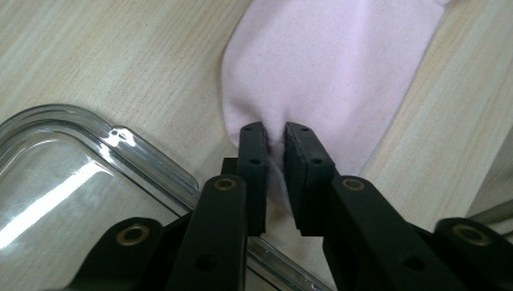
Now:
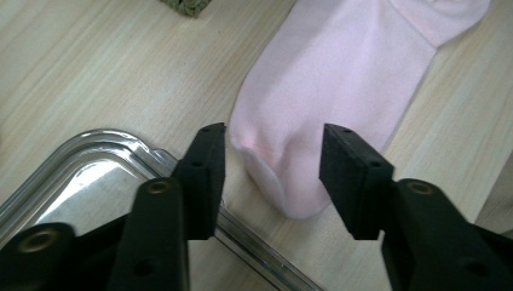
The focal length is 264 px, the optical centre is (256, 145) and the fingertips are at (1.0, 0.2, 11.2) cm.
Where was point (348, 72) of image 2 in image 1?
[344, 42]
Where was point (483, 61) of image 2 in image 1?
[488, 14]
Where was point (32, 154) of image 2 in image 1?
out of view
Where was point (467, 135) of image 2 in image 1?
[470, 99]
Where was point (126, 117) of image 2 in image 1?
[79, 90]
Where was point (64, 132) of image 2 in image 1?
[5, 110]
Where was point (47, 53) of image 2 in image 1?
out of view
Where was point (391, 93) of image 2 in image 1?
[394, 63]
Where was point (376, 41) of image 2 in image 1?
[374, 3]
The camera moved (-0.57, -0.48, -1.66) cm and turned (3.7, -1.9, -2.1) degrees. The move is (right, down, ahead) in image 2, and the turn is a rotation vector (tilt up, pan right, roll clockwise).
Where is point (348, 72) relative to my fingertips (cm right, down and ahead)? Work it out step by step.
Match in image 1: (344, 42)
Lens distortion: small
With the camera's turn undone = (344, 42) rotated by (-3.7, 1.9, 2.1) degrees = (355, 63)
Parallax in y = 63 − 72 = -9 px, too small to triangulate
Depth by eye ≈ 14.1 cm
Right of the camera = (x − centre x) × depth / focal length = (348 − 256) × 14.1 / 264 = 4.9 cm
Down from the camera = (y − centre y) × depth / focal length = (72 − 145) × 14.1 / 264 = -3.9 cm
From the fingertips = (right, down, depth) − fingertips = (4.9, -3.9, 14.1) − (1.0, 0.2, 11.2) = (3.9, -4.1, 2.9) cm
Is that point where the fingertips would close? no
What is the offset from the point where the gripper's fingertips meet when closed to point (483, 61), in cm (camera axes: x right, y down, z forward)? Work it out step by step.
Match in image 1: (488, 14)
Lens distortion: small
With the camera's turn undone = (488, 14) rotated by (-3.7, 1.9, 2.1) degrees = (501, 40)
Parallax in y = 40 − 61 = -21 px
Pixels from centre = 40 − 145 = -105 px
Depth = (focal length × move down − pixels from centre × move ahead) / parallax = (264 × (-0.48) − (-105) × (-1.66)) / (-21) = (-126.72 − 174.3) / (-21) = -301.02 / (-21) = 14.3 cm
Right of the camera ≈ 12.5 cm
Down from the camera ≈ -4.6 cm
From the fingertips = (right, down, depth) − fingertips = (12.5, -4.6, 14.3) − (1.0, 0.2, 11.2) = (11.5, -4.8, 3.1) cm
Is that point where the fingertips would close? no
